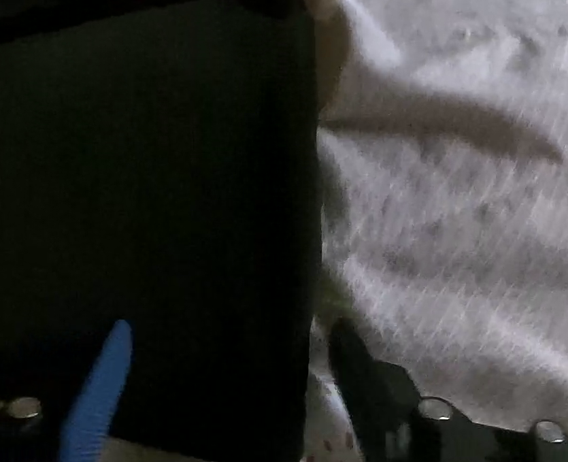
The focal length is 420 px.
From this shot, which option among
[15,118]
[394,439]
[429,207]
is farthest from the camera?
[15,118]

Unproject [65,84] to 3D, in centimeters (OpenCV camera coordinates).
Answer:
(-10.7, -7.3, 17.8)

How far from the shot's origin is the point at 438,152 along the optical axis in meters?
0.15

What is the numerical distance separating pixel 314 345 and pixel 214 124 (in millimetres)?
92

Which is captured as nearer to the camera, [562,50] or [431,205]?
[431,205]

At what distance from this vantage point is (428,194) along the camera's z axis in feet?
0.48

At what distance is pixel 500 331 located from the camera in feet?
0.39

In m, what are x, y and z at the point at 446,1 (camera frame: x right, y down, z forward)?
(0.109, -0.144, 0.225)

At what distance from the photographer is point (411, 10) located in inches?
8.48

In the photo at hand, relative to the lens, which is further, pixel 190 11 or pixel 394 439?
pixel 190 11

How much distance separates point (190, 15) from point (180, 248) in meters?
0.15

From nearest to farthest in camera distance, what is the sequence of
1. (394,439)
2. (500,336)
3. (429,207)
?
(394,439), (500,336), (429,207)

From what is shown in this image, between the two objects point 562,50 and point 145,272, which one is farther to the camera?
point 562,50

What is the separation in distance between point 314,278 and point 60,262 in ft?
0.30

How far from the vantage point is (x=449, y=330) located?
121 millimetres

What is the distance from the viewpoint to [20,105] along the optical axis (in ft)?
0.58

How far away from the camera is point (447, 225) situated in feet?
0.46

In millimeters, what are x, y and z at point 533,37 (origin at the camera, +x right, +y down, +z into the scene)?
(148, -108, 191)

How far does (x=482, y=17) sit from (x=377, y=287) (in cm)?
18.7

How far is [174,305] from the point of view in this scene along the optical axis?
0.422 feet

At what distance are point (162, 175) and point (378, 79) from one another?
0.300ft

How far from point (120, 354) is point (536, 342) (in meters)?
0.13

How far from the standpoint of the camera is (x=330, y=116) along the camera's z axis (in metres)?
0.17
